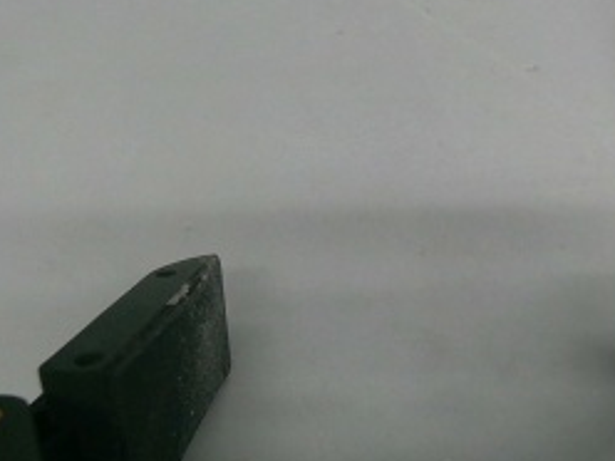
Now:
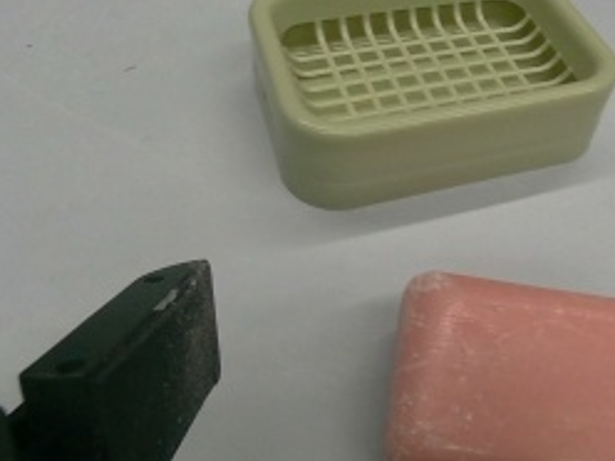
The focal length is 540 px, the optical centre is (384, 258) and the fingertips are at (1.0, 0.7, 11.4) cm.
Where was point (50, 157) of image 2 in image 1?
[411, 74]
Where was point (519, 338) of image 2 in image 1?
out of view
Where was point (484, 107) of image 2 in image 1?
out of view
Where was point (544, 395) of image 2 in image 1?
out of view
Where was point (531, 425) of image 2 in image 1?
out of view
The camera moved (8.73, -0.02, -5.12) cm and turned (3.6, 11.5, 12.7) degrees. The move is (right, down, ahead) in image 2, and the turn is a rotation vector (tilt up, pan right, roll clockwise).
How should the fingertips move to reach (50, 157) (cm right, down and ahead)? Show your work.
Same point in image 1: (411, 74)
Lens distortion: small
With the camera's turn undone = (411, 74) rotated by (-3.6, -11.5, -12.7) degrees = (266, 119)
Disparity in x = 266 - 50 = 216 px
Pixels from centre = 266 - 384 = -118 px
Depth = (focal length · move right - pixels from centre · move ahead) / disparity = (540 · 8.73 - (-118) · (-5.12)) / 216 = (4714.2 - 604.16) / 216 = 4110.04 / 216 = 19.0 cm
Right of the camera ≈ -11.9 cm
Down from the camera ≈ -3.6 cm
Offset = (right, down, depth) - fingertips = (-11.9, -3.6, 19.0) - (1.0, 0.7, 11.4) = (-12.9, -4.3, 7.6) cm
Is that point where the fingertips would close? no
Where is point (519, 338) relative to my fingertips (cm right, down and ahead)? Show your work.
Same point in image 1: out of view, so can't triangulate
Depth ≈ 13.3 cm
Right of the camera = (x - centre x) · depth / focal length = (519 - 384) · 13.3 / 540 = 3.3 cm
Down from the camera = (y - centre y) · depth / focal length = (338 - 258) · 13.3 / 540 = 2.0 cm
Offset = (right, down, depth) - fingertips = (3.3, 2.0, 13.3) - (1.0, 0.7, 11.4) = (2.3, 1.3, 1.9) cm
Is that point where the fingertips would close? maybe
